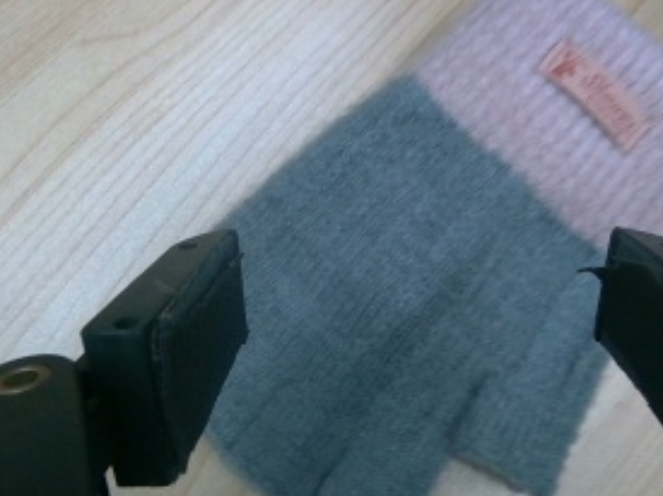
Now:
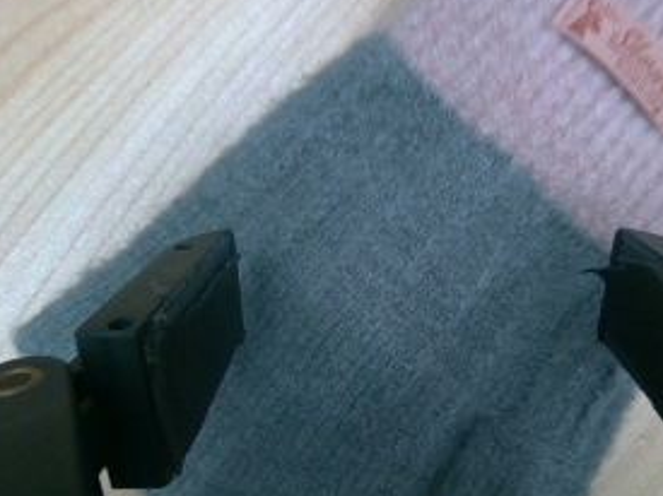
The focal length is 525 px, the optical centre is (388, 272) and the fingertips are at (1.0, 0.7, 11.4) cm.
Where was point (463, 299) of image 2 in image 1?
[475, 276]
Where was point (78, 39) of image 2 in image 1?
[160, 78]
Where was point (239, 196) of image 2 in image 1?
[299, 196]
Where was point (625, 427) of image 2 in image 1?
[604, 384]
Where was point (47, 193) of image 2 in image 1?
[131, 198]
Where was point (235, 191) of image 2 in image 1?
[295, 192]
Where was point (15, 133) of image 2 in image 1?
[107, 150]
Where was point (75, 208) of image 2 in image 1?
[155, 209]
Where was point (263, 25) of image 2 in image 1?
[309, 68]
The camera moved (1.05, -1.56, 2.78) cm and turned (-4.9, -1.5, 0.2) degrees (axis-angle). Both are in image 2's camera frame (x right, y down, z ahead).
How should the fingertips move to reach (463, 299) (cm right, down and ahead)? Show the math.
Match in image 1: (475, 276)
Lens distortion: small
Without the rotation = (475, 276) rotated by (4.9, 1.5, -0.2) degrees = (489, 231)
Shift in y = 231 - 299 = -68 px
Pixels from centre = 231 - 272 = -41 px
Depth = (focal length * move down - pixels from centre * move ahead) / shift = (525 * (-1.56) - (-41) * 2.78) / (-68) = (-819 - (-113.98)) / (-68) = -705.02 / (-68) = 10.4 cm
Right of the camera = (x - centre x) * depth / focal length = (463 - 388) * 10.4 / 525 = 1.5 cm
Down from the camera = (y - centre y) * depth / focal length = (299 - 272) * 10.4 / 525 = 0.5 cm
From the fingertips = (right, down, depth) - fingertips = (1.5, 0.5, 10.4) - (1.0, 0.7, 11.4) = (0.5, -0.2, -1.0) cm
Would the fingertips close on that exact spot? yes
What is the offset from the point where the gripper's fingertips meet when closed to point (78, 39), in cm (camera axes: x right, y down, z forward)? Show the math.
Match in image 1: (160, 78)
Lens distortion: small
Without the rotation = (160, 78) rotated by (4.9, 1.5, -0.2) degrees = (168, 29)
Shift in x = 168 - 78 = 90 px
Pixels from centre = 168 - 388 = -220 px
Depth = (focal length * move right - pixels from centre * move ahead) / shift = (525 * 1.05 - (-220) * 2.78) / 90 = (551.25 - (-611.6)) / 90 = 1162.85 / 90 = 12.9 cm
Right of the camera = (x - centre x) * depth / focal length = (78 - 388) * 12.9 / 525 = -7.6 cm
Down from the camera = (y - centre y) * depth / focal length = (39 - 272) * 12.9 / 525 = -5.7 cm
From the fingertips = (right, down, depth) - fingertips = (-7.6, -5.7, 12.9) - (1.0, 0.7, 11.4) = (-8.6, -6.4, 1.5) cm
Would the fingertips close on that exact spot? no
